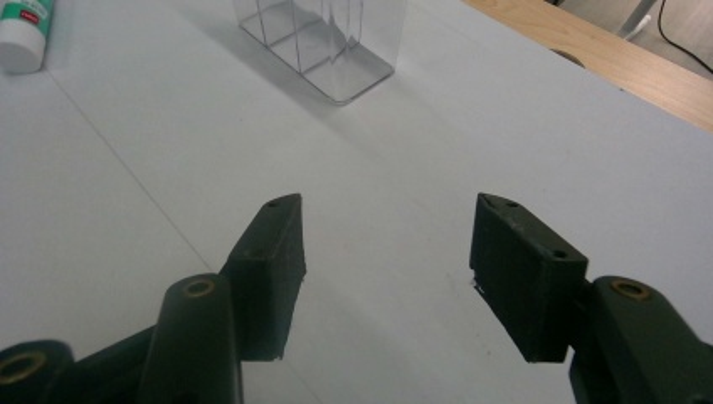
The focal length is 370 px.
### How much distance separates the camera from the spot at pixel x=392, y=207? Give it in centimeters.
21.3 cm.

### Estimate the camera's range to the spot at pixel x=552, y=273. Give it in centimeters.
7.0 cm.

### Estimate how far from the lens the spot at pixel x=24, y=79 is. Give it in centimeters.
25.5 cm.

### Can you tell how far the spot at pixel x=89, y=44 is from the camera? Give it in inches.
10.9 in.

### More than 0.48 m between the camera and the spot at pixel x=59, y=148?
No.

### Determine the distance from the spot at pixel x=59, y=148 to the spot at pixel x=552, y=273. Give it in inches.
10.8 in.

